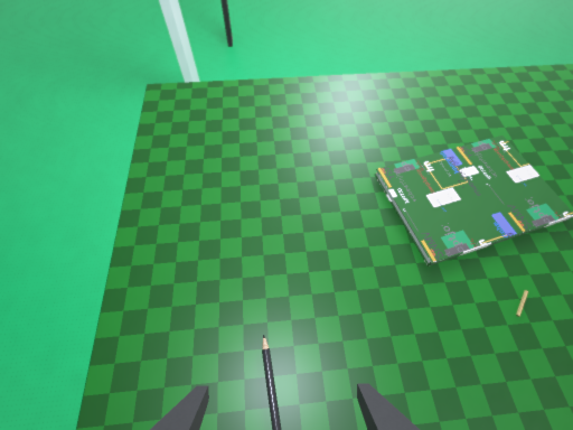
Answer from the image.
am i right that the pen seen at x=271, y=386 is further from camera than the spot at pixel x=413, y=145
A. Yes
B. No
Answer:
B. No
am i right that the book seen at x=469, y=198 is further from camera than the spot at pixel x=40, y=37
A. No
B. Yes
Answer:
A. No
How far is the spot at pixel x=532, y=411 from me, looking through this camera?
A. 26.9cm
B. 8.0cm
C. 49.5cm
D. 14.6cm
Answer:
A. 26.9cm
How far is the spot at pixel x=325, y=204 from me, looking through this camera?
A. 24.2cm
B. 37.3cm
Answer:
B. 37.3cm
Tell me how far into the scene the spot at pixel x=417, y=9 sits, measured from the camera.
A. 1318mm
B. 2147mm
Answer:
B. 2147mm
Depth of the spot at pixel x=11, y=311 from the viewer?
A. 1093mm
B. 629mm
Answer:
A. 1093mm
